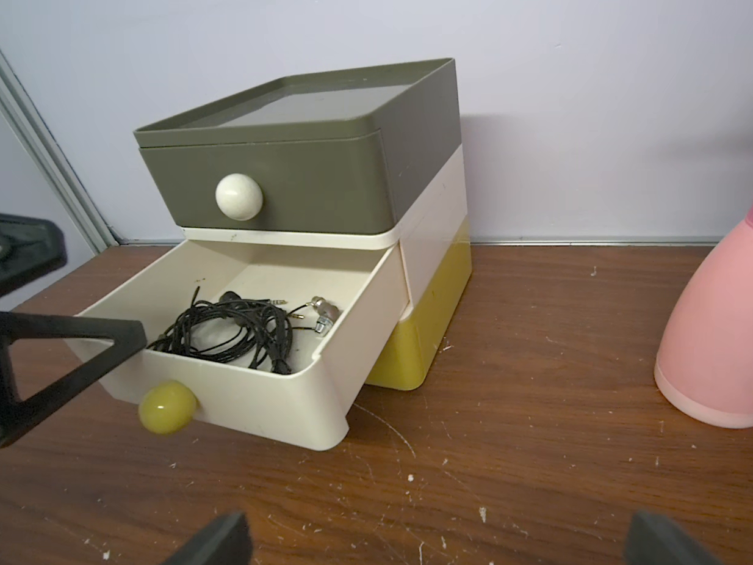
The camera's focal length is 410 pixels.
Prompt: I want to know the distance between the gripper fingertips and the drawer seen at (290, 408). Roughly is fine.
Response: About 15 centimeters

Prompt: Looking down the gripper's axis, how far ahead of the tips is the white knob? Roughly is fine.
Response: About 21 centimeters

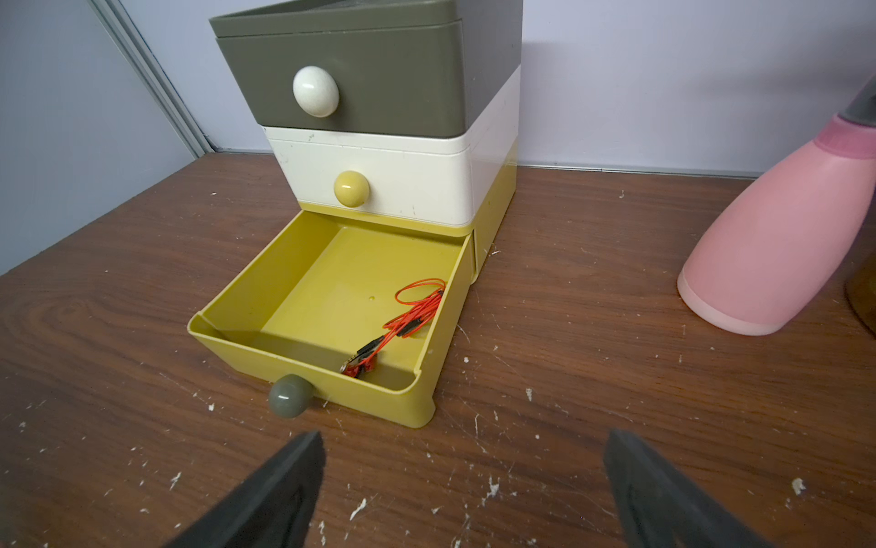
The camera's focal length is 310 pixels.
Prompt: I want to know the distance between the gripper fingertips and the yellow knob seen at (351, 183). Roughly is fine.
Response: About 22 centimeters

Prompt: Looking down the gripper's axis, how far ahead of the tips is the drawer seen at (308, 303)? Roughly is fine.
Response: About 22 centimeters

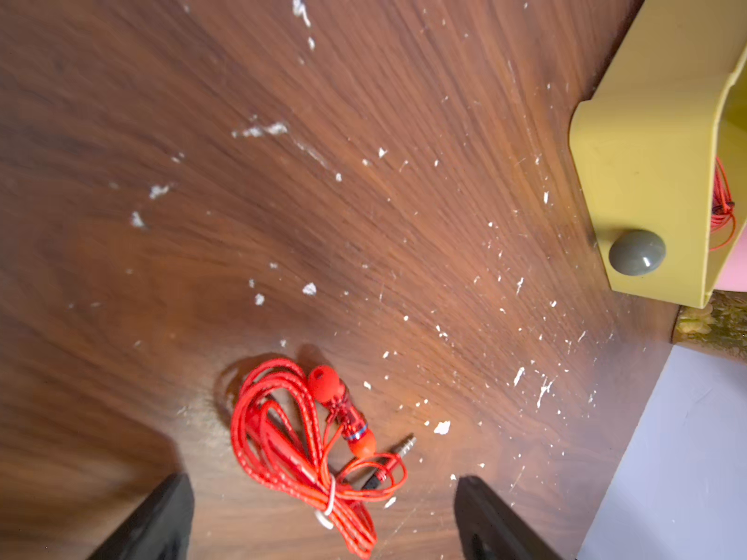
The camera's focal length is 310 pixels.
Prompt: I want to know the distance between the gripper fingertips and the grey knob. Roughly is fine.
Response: About 24 centimeters

